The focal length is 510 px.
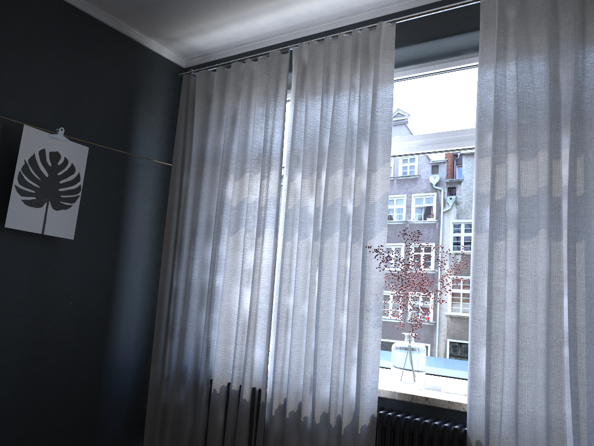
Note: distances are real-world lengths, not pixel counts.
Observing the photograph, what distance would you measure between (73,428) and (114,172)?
162 cm

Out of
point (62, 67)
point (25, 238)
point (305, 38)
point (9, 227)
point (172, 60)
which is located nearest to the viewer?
point (9, 227)

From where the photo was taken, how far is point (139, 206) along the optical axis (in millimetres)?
3565

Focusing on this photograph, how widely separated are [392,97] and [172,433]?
2.42 m

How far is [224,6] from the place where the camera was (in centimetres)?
314

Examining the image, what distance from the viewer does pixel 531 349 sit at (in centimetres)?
214

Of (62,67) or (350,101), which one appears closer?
(350,101)

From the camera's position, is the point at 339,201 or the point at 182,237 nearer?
the point at 339,201

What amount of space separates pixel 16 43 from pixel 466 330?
2.92 meters

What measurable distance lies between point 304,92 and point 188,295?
1481mm

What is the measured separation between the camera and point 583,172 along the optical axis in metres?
2.14

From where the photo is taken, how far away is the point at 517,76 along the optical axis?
7.69 ft

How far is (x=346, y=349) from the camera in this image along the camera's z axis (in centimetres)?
258

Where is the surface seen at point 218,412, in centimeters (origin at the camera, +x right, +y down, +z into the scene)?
(-46, 107, 303)

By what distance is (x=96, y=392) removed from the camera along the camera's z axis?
3.26 metres

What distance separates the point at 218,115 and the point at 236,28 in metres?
0.58

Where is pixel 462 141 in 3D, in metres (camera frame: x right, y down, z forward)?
(0.92, -0.49, 2.84)

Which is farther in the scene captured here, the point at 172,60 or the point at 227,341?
the point at 172,60

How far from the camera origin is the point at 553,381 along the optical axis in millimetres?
2068

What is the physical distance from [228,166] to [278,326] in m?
1.12

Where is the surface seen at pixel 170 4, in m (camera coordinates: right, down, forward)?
(-0.78, -1.39, 3.17)

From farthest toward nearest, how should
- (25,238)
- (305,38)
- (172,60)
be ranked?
(172,60), (305,38), (25,238)

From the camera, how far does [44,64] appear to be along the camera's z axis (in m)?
3.01
